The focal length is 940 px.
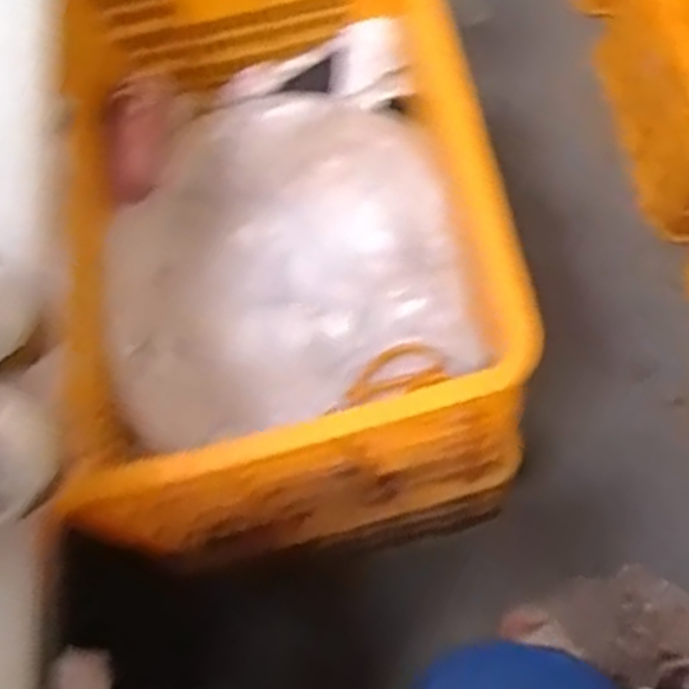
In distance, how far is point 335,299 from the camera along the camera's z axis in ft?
3.351

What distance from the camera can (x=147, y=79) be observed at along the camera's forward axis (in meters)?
1.189

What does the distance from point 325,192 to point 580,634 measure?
2.315 feet

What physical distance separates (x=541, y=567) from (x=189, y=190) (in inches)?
29.42

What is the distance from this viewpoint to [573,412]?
55.82 inches

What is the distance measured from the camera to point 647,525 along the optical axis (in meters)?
1.349

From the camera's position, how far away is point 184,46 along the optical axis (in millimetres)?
1155

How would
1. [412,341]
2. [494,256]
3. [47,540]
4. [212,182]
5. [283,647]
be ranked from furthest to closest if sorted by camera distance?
[283,647], [212,182], [412,341], [494,256], [47,540]

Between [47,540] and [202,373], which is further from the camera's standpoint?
[202,373]

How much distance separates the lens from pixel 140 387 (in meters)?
1.003

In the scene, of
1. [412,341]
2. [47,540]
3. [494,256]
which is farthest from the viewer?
[412,341]

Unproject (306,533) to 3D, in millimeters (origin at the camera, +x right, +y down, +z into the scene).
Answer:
(-37, 198, 1079)

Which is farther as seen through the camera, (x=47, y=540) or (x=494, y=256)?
(x=494, y=256)

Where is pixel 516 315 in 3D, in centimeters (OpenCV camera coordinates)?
(13.9, -2.4, 75.3)

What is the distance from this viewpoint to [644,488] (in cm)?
135.6

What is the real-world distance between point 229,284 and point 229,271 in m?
0.014

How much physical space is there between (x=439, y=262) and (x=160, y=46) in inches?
17.88

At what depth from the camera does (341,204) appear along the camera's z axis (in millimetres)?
1015

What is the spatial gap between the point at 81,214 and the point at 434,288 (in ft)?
1.191

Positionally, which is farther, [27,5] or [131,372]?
[131,372]

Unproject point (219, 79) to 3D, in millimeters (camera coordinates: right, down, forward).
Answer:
(-161, -341, 1199)

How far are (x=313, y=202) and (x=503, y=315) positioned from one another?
0.328 metres

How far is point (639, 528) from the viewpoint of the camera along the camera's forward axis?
1355 mm
